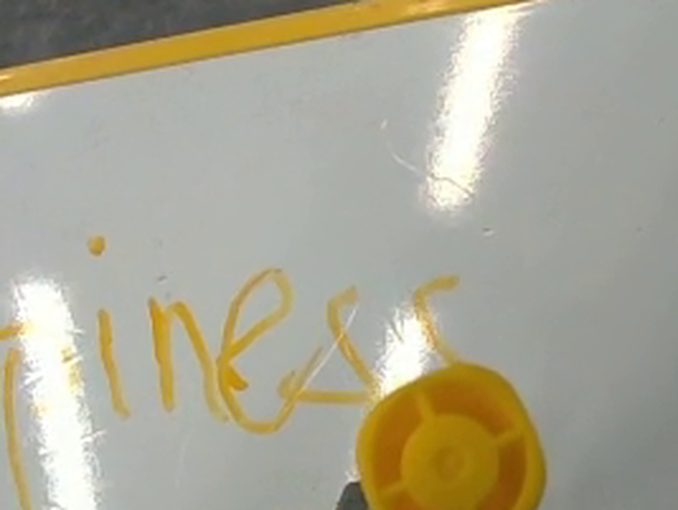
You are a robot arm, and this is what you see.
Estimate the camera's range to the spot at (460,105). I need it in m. Close to 0.210 m.
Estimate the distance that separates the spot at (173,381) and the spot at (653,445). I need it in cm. 11.1 cm or so.
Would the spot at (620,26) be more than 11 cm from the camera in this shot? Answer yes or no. Yes.
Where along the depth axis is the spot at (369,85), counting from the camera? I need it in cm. Its depth is about 21.7 cm.
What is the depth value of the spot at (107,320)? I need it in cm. Roughly 24.2 cm from the viewpoint.
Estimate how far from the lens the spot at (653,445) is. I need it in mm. Estimated at 197 mm.
